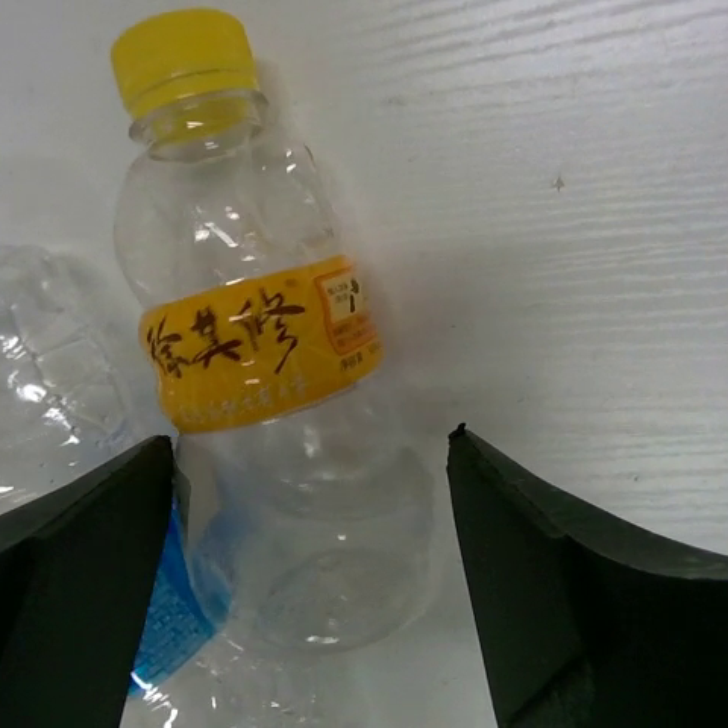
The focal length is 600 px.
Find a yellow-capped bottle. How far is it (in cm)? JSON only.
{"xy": [254, 349], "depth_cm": 12.3}
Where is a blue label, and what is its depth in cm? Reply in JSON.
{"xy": [170, 622], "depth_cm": 16.3}
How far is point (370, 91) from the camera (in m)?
0.154
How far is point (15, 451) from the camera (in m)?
0.216
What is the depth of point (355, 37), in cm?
15.1
